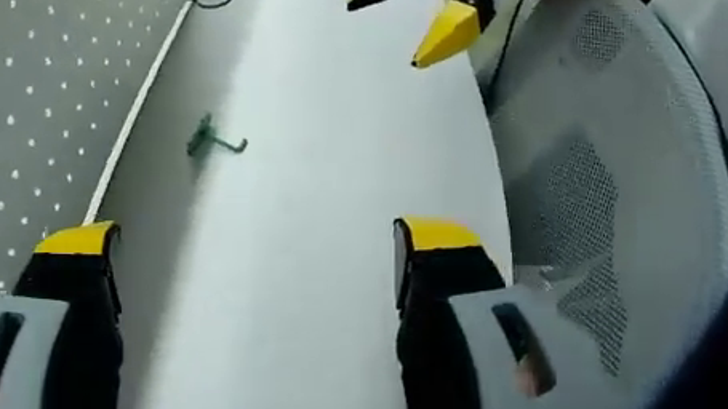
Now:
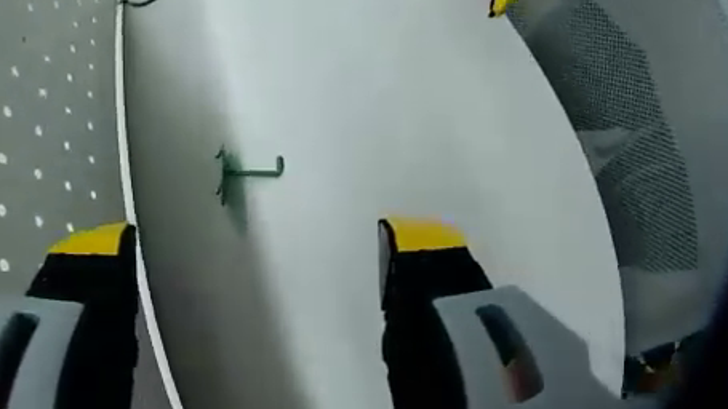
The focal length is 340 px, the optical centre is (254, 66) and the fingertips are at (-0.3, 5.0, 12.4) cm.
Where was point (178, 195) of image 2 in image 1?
[161, 138]
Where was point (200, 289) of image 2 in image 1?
[137, 213]
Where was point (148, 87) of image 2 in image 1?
[180, 66]
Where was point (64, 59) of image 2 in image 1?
[119, 31]
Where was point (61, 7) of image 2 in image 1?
out of view
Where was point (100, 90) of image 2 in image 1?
[137, 61]
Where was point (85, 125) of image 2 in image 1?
[113, 80]
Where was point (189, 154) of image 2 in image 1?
[184, 113]
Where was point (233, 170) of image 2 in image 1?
[209, 135]
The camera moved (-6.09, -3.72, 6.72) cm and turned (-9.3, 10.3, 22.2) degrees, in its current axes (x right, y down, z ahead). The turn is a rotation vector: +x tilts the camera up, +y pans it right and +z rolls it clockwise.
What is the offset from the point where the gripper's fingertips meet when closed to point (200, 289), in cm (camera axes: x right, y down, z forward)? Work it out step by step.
Match in image 1: (137, 213)
Lens distortion: too large to triangulate
Estimated depth ≈ 19.4 cm
Right of the camera ≈ -3.7 cm
Down from the camera ≈ 15.3 cm
From the fingertips = (right, down, depth) - fingertips = (-3.7, 15.3, 19.4) - (-0.3, 5.0, 12.4) = (-3.4, 10.3, 7.0) cm
Between the fingers? no
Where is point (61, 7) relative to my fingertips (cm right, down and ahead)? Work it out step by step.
Match in image 1: out of view, so can't triangulate
Estimated depth ≈ 22.1 cm
Right of the camera ≈ -14.4 cm
Down from the camera ≈ -4.5 cm
From the fingertips = (right, down, depth) - fingertips = (-14.4, -4.5, 22.1) - (-0.3, 5.0, 12.4) = (-14.1, -9.5, 9.7) cm
Between the fingers? no
